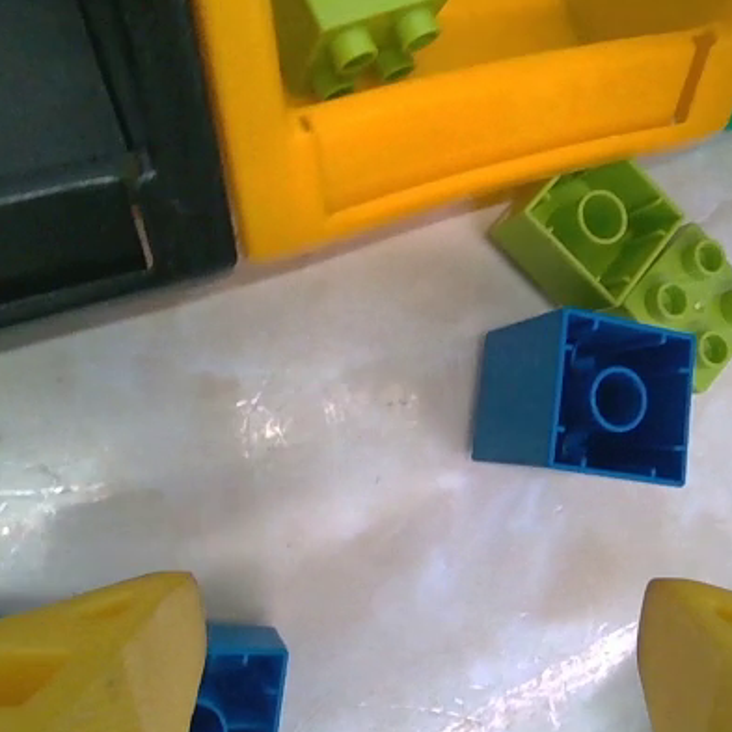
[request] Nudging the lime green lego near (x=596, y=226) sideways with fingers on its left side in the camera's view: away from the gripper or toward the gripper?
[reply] away from the gripper
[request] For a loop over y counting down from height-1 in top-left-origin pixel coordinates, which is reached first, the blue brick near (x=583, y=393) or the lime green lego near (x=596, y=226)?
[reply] the blue brick
